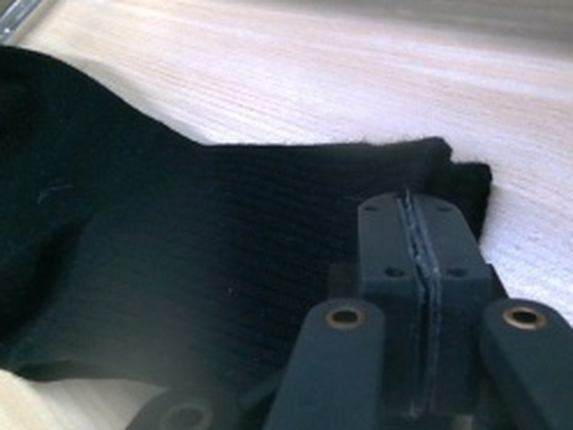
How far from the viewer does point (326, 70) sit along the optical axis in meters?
0.173

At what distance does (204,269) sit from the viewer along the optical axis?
131 millimetres

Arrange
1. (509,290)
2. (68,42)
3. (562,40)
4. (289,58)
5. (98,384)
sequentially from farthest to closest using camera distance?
(68,42)
(289,58)
(98,384)
(562,40)
(509,290)

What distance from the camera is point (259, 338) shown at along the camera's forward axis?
0.110 metres

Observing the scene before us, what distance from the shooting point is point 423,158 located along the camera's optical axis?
0.388ft

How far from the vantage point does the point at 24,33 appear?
28.8 cm

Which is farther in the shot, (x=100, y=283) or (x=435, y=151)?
(x=100, y=283)

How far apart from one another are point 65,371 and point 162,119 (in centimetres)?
9.6

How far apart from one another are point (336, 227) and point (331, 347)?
0.193 ft

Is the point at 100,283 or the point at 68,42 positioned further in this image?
the point at 68,42

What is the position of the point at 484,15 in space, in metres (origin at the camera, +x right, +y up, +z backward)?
(0.063, 0.064, -0.151)

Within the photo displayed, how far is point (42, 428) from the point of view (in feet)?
0.536

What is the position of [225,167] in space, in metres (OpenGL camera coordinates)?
(-0.018, 0.015, -0.160)

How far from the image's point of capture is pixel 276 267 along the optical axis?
12.1 cm

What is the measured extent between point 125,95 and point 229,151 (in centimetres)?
7.8

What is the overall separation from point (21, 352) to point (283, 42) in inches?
5.14

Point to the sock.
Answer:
(158, 241)

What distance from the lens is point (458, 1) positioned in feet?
0.520
